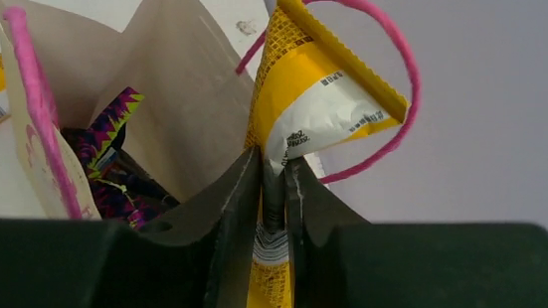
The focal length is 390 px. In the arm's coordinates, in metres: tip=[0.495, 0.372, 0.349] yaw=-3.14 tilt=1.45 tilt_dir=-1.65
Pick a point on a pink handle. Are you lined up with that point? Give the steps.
Pink handle: at (411, 68)
Going straight down, the gripper lands at: (272, 156)
Gap right in the picture ≈ 0.229 m
Gap up in the picture ≈ 0.202 m
Picture right, in the arm's axes = (cos(yaw), sin(yaw)) = (cos(-3.14), sin(-3.14)) = (-1.000, -0.002)
Picture up, in the arm's axes = (-sin(yaw), cos(yaw)) = (0.002, -1.000)
Move = gap right * picture right + gap up * picture up = 0.229 * (-1.000, -0.002) + 0.202 * (0.002, -1.000) = (-0.229, -0.202) m
Goal = tip + move = (0.495, 0.372) + (-0.229, -0.202) = (0.266, 0.170) m
Length of the move = sqrt((-0.229)^2 + (-0.202)^2) = 0.305 m
Lined up (within 0.02 m)? 0.305 >= 0.02, so no
